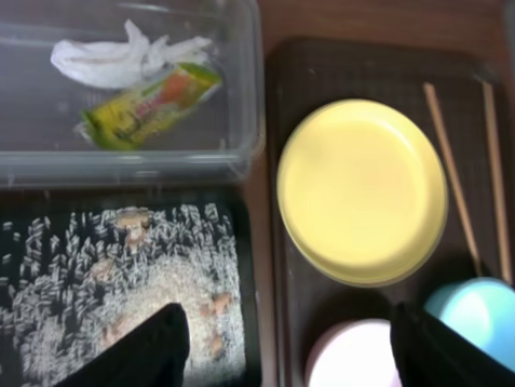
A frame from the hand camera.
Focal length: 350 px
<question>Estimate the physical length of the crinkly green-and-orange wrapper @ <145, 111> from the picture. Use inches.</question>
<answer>Approx. 5.1 in</answer>
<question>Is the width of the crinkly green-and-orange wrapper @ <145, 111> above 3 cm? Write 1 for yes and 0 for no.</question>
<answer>1</answer>
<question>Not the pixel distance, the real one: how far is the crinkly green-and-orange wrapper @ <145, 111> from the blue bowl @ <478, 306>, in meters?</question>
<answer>Approx. 0.401 m</answer>
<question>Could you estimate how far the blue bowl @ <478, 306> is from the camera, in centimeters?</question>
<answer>Approx. 38.9 cm</answer>
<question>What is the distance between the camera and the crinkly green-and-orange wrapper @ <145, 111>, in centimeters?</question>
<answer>Approx. 30.9 cm</answer>
